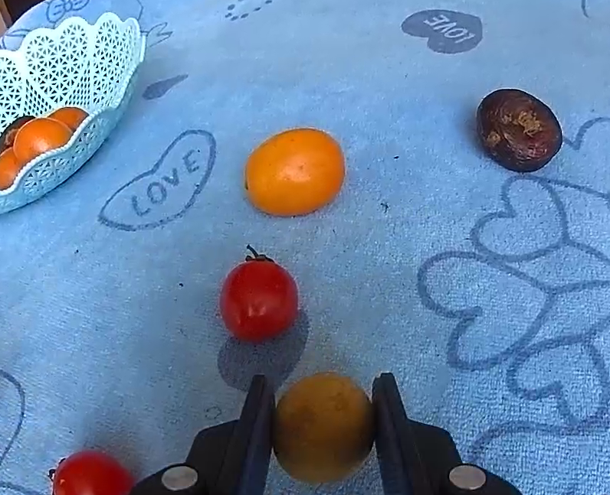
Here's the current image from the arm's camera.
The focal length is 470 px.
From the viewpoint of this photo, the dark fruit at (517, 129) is twenty centimetres away.
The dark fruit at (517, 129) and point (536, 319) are nine centimetres apart.
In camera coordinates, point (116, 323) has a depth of nineteen centimetres.
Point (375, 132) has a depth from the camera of twenty-four centimetres.
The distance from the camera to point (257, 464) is nine centimetres.
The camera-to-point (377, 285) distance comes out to eighteen centimetres.
